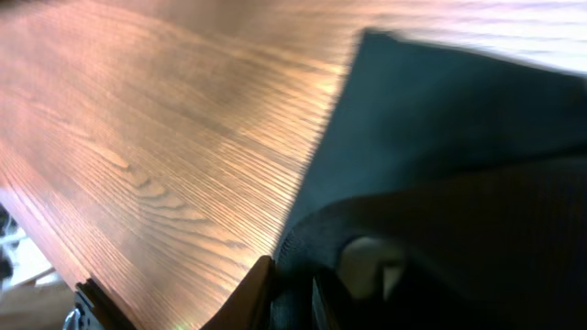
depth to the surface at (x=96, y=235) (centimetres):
40.5
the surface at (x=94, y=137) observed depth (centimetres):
38.1
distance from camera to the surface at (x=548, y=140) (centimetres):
14.2
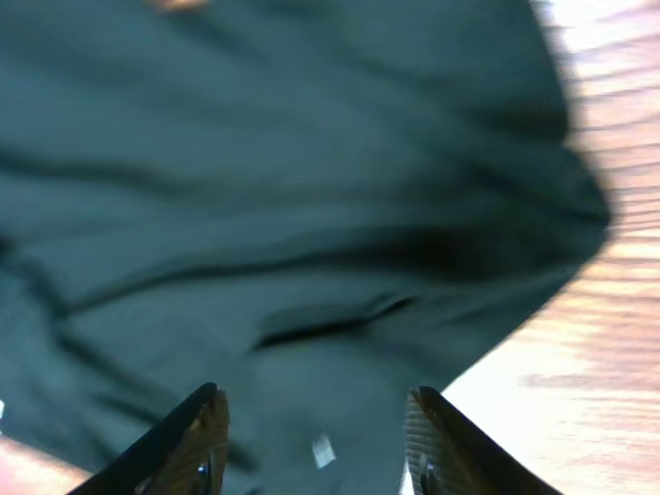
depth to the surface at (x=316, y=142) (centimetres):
21.7
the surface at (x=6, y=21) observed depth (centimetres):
24.0
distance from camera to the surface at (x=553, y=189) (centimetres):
19.5
